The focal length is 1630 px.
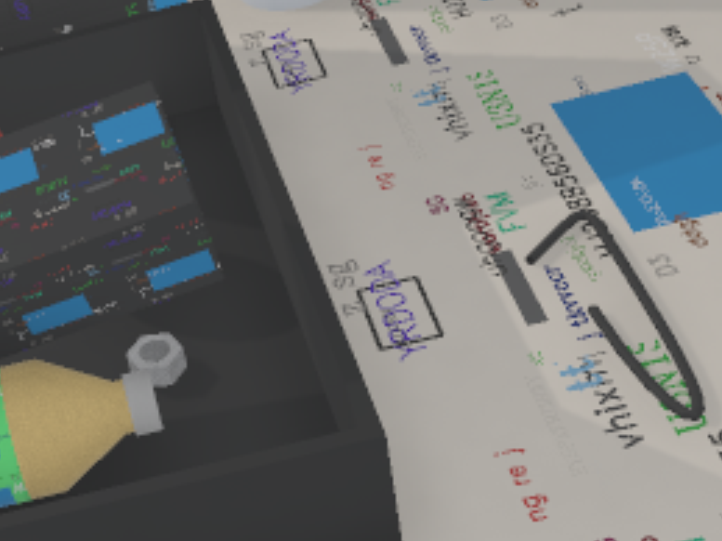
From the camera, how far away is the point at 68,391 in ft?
2.474

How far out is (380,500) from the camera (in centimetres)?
71.3

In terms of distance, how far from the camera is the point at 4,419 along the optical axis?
2.426 ft

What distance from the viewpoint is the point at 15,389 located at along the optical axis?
2.451ft

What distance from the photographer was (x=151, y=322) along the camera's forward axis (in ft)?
2.871

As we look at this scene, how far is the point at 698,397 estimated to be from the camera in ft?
2.588

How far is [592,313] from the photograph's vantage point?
0.842m

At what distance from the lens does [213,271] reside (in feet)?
2.566
